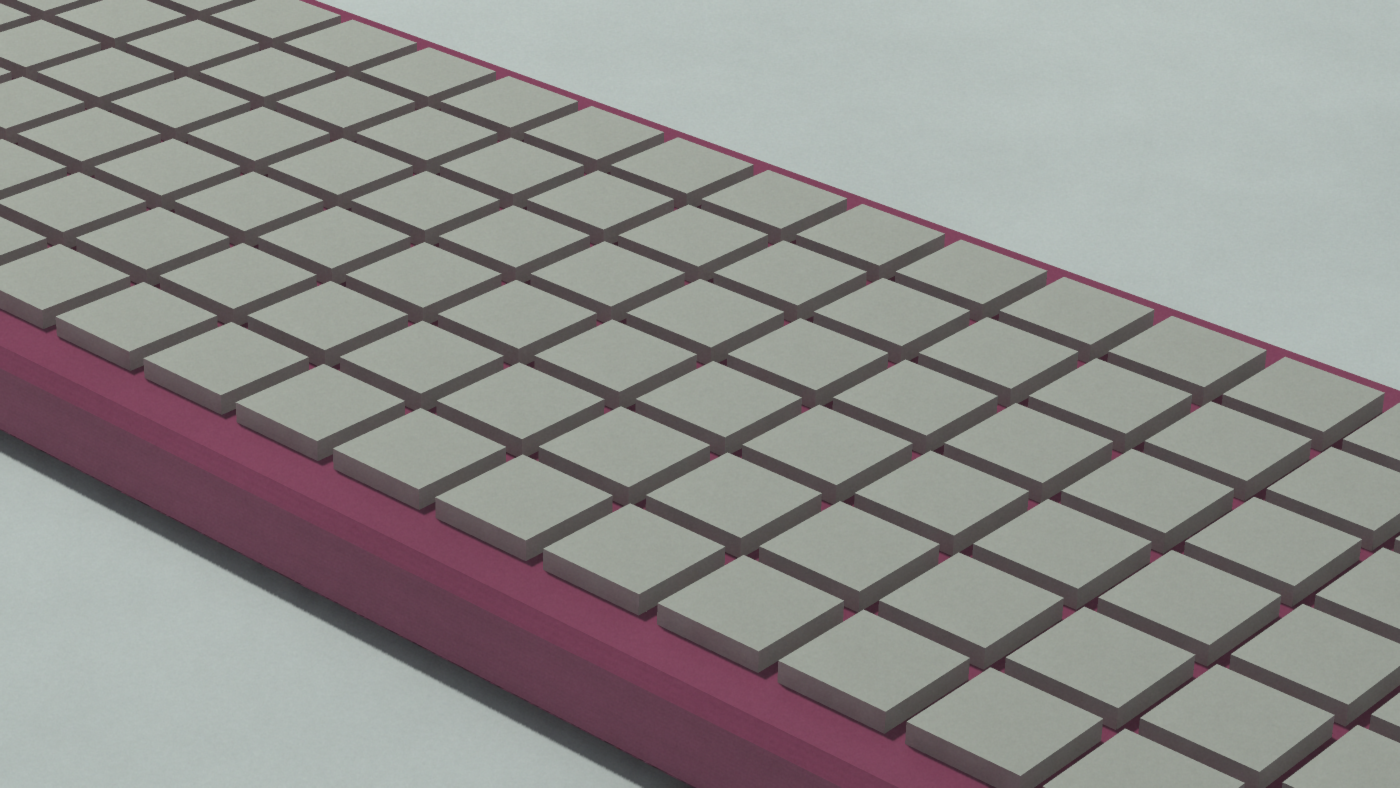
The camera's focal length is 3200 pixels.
Q: Check: the surface at 97,754 nearer than 70 centimetres to camera? Return a boolean.
A: true
Q: Let me know the depth of the surface at 576,306.
A: 45.9 centimetres
Q: Is the surface at 1234,90 nearer to the camera than the surface at 445,394, or the other way round?
A: the surface at 445,394
Q: Could you estimate how far the surface at 235,9 is from the camera?
A: 56.3 centimetres
Q: What depth would a depth sensor at the camera report for the surface at 831,643?
A: 37.9 centimetres
Q: Tell me if the surface at 1291,176 is beyond 30 centimetres from the camera. Return a boolean.
A: true
